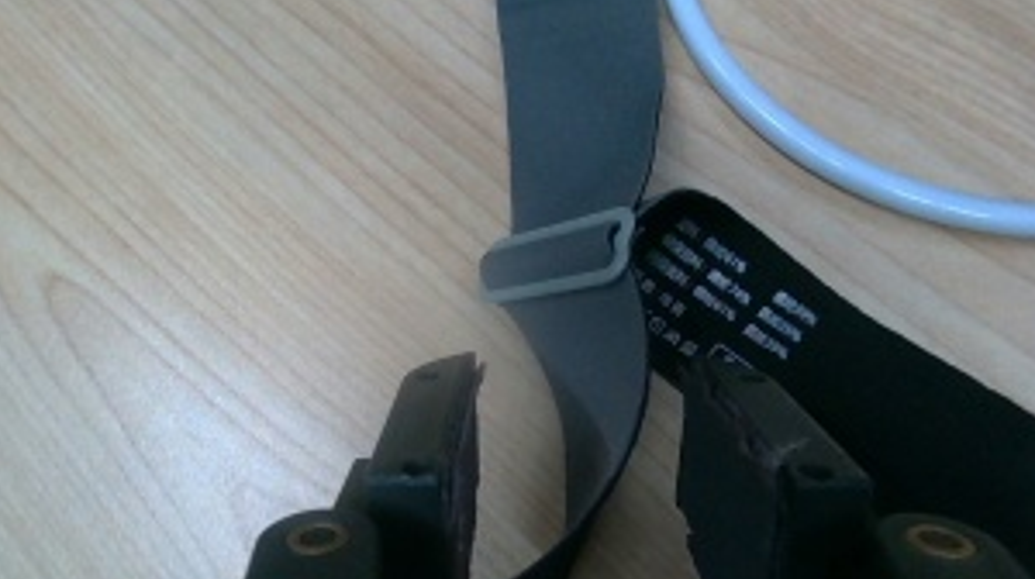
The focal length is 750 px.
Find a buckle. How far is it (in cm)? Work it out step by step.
Pixel: (615, 218)
Edge pixels: (551, 227), (567, 290)
Span in the image = sqrt((567 - 551)**2 + (290 - 227)**2) = 65 px
Real span ~ 1.0 cm
Distance from the camera = focal length * real span / span in the image = 750 * 1.0 / 65 = 11.5 cm
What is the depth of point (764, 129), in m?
0.13
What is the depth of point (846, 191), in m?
0.13
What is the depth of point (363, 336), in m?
0.14
